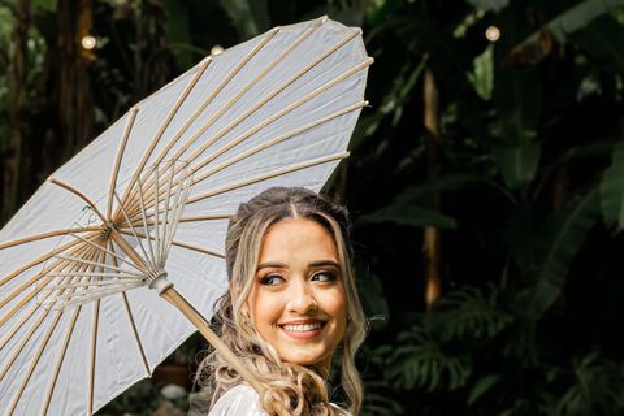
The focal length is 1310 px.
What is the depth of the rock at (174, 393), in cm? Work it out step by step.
Opposite edges: (160, 392), (186, 392)
True size ≈ 16.5 cm
Size in the image = 186 - 160 = 26 px
Distance = focal length * true size / size in the image = 1310 * 16.5 / 26 = 831.3 cm
